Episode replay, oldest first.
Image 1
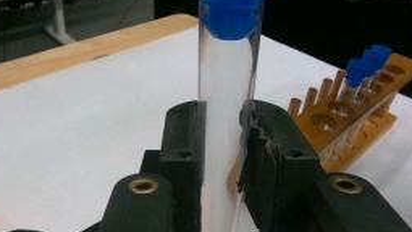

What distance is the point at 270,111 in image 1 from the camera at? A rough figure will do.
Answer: 10 cm.
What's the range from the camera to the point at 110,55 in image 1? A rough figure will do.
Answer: 50 cm.
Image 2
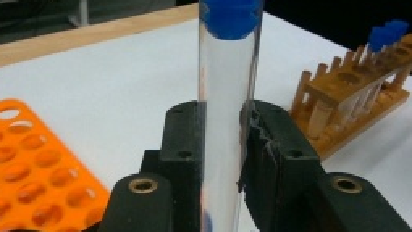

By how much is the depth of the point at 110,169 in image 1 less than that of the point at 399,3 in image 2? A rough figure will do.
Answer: 64 cm.
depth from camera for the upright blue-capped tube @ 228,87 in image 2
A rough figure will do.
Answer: 7 cm.
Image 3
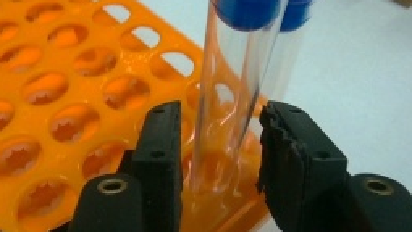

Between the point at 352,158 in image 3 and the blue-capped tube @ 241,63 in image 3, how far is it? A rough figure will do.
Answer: 13 cm.
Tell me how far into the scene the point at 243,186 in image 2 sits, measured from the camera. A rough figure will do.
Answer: 9 cm.
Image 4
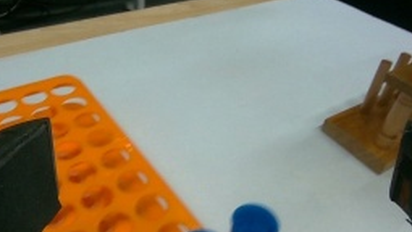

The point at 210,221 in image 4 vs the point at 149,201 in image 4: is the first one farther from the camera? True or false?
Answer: True.
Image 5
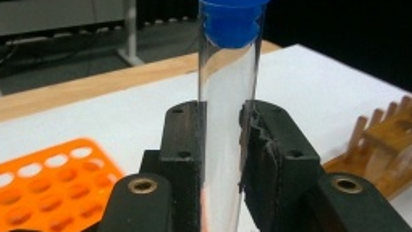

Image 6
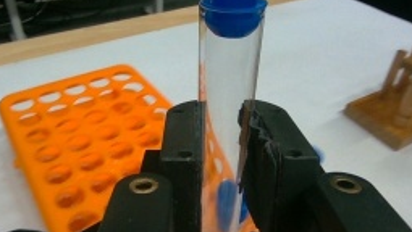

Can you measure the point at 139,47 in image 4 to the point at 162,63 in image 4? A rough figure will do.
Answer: 5 cm.
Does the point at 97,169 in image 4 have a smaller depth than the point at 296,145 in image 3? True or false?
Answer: False.
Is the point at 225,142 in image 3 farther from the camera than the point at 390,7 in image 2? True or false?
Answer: False.
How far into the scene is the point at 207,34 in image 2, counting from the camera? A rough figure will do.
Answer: 7 cm.
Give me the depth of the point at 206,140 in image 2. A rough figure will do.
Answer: 8 cm.
